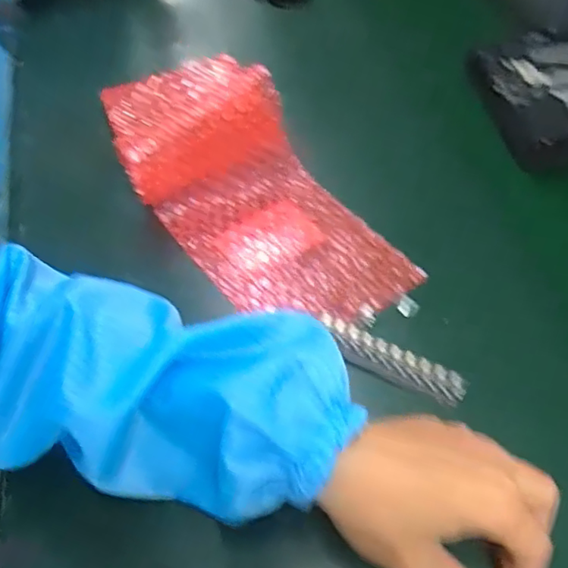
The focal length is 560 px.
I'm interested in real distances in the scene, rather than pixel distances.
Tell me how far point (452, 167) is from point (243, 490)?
39.8 cm

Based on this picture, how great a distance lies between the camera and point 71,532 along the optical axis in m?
0.300

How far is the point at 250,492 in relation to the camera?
0.781ft

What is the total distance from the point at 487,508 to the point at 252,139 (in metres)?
0.312

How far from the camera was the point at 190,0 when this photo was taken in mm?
664

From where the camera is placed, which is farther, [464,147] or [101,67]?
[101,67]

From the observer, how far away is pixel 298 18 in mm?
631

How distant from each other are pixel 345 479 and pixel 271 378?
0.183ft

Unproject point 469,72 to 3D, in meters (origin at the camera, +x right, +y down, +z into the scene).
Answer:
(0.165, -0.185, 0.538)

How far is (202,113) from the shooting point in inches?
16.21

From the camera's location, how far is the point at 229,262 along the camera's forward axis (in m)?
0.415

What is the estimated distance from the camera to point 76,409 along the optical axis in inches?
10.04

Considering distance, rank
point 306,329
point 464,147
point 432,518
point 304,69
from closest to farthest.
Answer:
1. point 432,518
2. point 306,329
3. point 464,147
4. point 304,69

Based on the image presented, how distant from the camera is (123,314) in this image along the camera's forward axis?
297mm

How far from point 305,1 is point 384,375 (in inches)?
17.93

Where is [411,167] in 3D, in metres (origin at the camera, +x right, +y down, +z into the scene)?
(0.125, -0.111, 0.580)

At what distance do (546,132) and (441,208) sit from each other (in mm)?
101

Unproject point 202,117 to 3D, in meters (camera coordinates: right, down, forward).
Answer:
(-0.058, -0.114, 0.412)

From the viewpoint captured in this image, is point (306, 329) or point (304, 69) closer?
point (306, 329)

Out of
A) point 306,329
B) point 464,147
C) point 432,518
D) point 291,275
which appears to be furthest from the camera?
point 464,147

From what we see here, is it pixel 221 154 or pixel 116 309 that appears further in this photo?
pixel 221 154

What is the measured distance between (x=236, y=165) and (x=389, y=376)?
0.686 ft

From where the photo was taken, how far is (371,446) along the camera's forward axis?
250 mm
